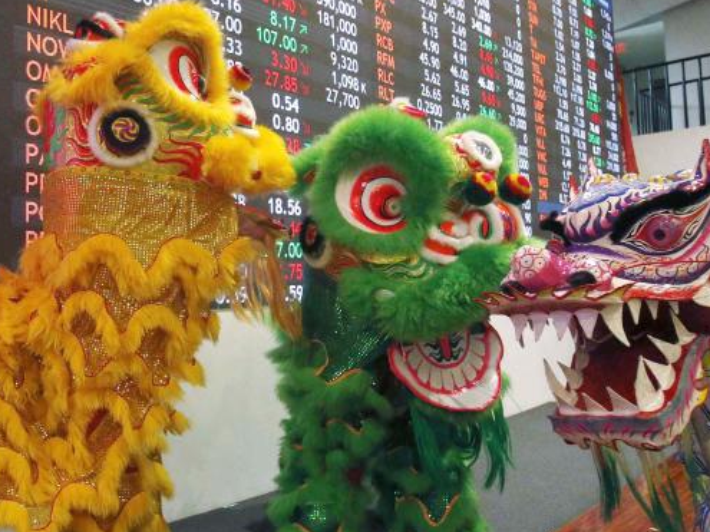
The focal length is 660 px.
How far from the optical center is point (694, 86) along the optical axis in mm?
7819

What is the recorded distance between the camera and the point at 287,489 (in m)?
1.63

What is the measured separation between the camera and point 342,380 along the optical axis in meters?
1.49

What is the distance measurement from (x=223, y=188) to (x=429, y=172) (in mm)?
430

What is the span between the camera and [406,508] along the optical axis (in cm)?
152

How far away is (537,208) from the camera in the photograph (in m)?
4.23

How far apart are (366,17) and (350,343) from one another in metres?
2.19

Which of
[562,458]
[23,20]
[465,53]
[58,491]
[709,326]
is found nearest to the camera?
[709,326]

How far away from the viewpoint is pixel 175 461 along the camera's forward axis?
7.14 ft

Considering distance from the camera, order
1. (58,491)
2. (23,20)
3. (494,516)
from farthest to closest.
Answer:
1. (494,516)
2. (23,20)
3. (58,491)

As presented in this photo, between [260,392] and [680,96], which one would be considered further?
[680,96]

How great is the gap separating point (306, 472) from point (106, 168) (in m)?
0.85

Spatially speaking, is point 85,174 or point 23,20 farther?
point 23,20

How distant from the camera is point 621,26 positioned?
8.13 meters

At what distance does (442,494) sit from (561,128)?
3834 millimetres

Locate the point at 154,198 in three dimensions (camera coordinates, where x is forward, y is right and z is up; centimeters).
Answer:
(129, -40, 13)

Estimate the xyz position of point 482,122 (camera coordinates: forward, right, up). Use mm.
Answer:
(1640, 295, 339)

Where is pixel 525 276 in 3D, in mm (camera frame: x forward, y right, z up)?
(1036, 252, -17)

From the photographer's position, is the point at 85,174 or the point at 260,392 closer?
the point at 85,174

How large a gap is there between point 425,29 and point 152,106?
264 centimetres

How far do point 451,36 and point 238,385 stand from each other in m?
2.45

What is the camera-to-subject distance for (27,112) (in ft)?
6.29

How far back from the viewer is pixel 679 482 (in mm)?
2821
